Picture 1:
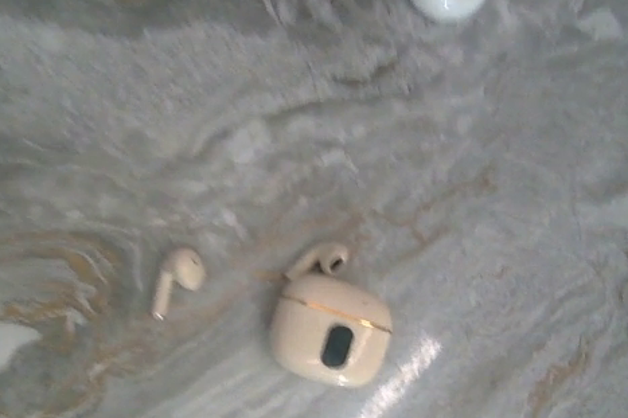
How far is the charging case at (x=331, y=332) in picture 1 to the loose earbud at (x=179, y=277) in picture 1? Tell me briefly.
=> About 0.068 meters, straight-line.
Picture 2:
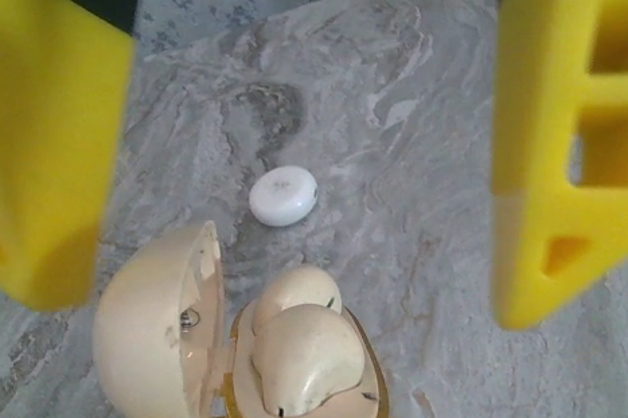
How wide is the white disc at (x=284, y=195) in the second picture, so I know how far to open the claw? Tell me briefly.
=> Just about 0.049 meters.
